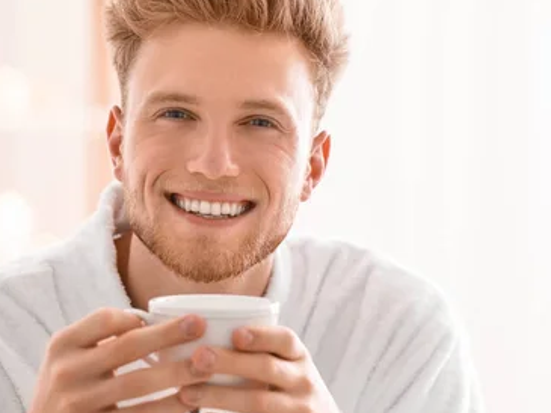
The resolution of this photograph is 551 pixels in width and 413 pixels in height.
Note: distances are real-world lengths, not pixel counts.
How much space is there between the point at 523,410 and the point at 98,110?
169 centimetres

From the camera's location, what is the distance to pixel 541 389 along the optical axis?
11.9 ft

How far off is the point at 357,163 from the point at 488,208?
0.48 meters

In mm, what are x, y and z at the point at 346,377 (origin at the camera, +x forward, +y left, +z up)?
(1698, -108, -261)

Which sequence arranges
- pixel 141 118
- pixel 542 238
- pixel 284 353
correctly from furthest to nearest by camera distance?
1. pixel 542 238
2. pixel 141 118
3. pixel 284 353

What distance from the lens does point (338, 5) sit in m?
1.68

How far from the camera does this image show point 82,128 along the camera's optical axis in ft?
11.4

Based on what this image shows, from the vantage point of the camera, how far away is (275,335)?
109 cm

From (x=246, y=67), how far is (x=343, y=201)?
239 cm

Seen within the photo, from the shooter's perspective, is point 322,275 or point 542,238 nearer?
point 322,275

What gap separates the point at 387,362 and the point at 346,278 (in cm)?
17

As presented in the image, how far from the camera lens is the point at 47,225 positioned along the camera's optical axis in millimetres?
4106

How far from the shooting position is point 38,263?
1.66 meters

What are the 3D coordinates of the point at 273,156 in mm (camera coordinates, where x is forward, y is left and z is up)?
(1553, 2, 70)

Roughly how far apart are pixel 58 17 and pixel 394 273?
261 centimetres

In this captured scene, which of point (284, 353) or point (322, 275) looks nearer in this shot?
point (284, 353)

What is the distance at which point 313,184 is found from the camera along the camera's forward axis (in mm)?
1784

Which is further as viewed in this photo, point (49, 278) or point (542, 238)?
point (542, 238)

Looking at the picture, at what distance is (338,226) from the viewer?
3905 millimetres

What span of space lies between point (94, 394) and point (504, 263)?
2.76 meters

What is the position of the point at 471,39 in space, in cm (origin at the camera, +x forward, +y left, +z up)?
(378, -67, 57)

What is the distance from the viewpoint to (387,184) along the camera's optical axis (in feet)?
12.7

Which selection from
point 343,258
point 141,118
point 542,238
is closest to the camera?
point 141,118
